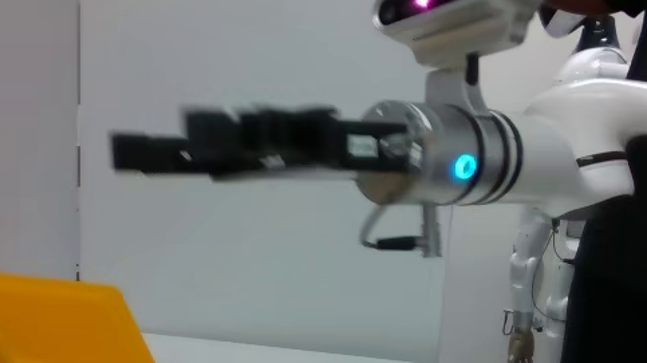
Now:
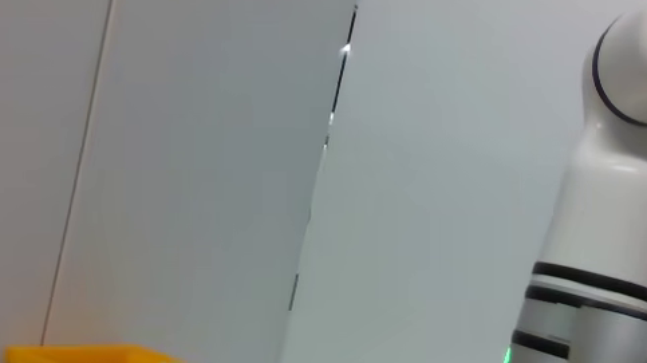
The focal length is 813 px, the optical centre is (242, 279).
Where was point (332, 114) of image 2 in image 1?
out of view
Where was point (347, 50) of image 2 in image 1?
out of view
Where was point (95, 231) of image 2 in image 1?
out of view
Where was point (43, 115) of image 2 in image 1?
out of view
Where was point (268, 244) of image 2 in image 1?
[37, 121]
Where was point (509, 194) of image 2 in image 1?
[277, 28]
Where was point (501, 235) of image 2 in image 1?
[276, 72]
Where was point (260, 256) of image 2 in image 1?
[31, 136]
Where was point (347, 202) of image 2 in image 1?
[116, 61]
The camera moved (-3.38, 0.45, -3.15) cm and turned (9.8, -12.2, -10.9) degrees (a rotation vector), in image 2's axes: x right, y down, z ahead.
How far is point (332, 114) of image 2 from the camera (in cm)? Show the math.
Match in image 1: out of view, so can't triangulate
Estimated depth ≈ 94.9 cm
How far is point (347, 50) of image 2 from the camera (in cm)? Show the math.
Match in image 1: out of view, so can't triangulate
Estimated depth ≈ 94.4 cm
